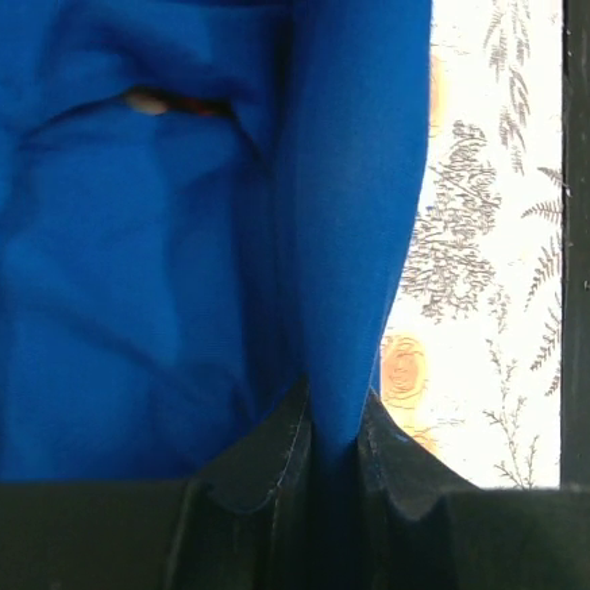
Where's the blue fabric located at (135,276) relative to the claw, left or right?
Left.
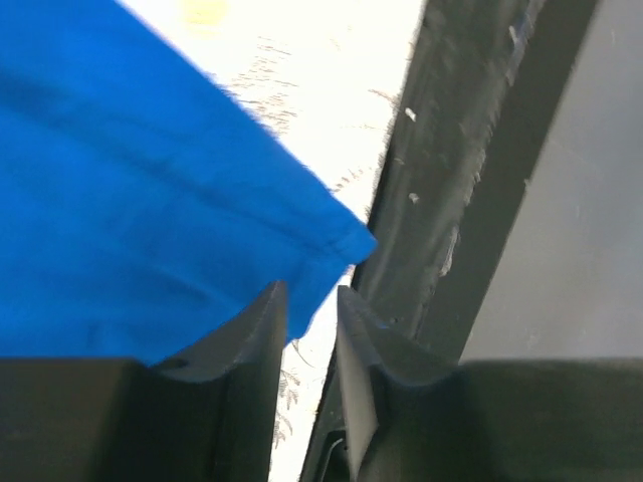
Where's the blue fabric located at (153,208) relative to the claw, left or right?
Left.
